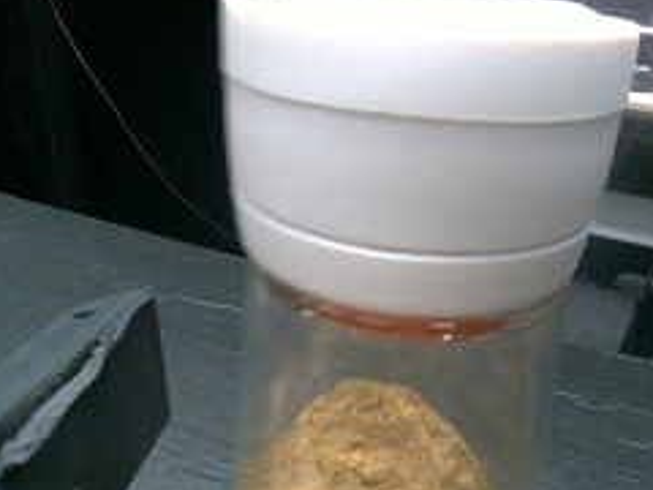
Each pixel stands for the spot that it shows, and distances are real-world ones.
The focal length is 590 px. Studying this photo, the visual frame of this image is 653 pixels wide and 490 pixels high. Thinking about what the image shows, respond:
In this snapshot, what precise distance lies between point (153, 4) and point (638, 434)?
154.6cm

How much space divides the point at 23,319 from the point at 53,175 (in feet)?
4.379

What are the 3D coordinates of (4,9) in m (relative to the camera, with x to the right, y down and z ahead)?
(-0.701, -0.516, 1.389)

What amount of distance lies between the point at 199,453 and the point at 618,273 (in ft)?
6.332

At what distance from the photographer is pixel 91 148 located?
5.126 ft

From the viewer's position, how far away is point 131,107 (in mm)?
1579

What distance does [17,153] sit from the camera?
4.896ft

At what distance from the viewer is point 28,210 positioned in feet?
1.343

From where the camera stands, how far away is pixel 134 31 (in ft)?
4.976

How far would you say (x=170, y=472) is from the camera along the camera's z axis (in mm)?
229

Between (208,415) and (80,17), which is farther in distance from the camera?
(80,17)

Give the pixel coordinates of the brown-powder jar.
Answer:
(398,344)

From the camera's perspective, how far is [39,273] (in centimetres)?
33.9

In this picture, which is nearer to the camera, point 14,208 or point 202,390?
point 202,390

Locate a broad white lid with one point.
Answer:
[425,142]

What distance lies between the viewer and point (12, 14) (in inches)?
54.31

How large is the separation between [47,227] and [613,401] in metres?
0.342

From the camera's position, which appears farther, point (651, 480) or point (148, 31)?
point (148, 31)

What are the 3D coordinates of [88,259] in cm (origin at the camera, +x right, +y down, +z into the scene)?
(-13.5, 0.9, 35.4)
